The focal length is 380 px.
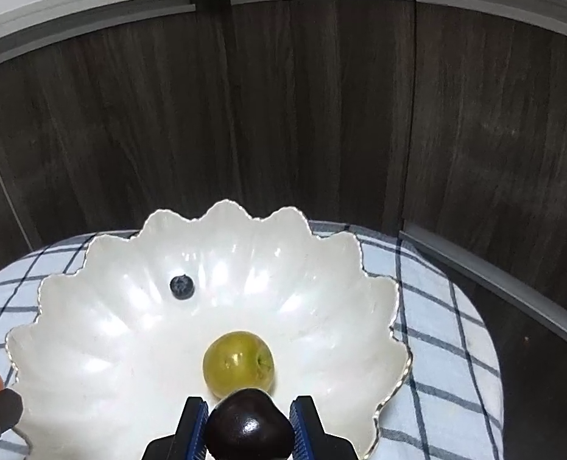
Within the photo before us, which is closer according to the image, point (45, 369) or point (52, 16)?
point (45, 369)

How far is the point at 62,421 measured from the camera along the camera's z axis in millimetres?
206

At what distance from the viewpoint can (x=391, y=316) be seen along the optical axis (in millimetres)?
234

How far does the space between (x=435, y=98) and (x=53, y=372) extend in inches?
19.26

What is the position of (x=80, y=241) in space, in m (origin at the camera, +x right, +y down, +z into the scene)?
(-0.262, 0.006, 0.439)

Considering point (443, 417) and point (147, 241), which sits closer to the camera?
point (443, 417)

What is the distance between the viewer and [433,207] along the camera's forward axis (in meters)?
0.486

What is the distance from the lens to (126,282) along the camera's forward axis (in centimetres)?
32.2

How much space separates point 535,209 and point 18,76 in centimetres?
70.2

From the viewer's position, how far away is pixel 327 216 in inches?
25.79

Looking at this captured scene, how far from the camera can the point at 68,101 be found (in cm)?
49.7

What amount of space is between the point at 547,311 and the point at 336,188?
14.66 inches

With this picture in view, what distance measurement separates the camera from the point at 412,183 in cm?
49.8

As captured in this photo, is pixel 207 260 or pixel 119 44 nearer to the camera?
pixel 207 260

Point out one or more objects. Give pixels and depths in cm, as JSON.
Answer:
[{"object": "green grape", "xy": [239, 364], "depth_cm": 22.2}, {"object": "dark plum", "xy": [248, 440], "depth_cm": 9.3}]

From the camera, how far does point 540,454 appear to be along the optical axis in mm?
432

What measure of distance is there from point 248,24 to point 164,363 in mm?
559

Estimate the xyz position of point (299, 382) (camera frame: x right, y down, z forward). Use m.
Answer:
(0.013, 0.110, 0.256)
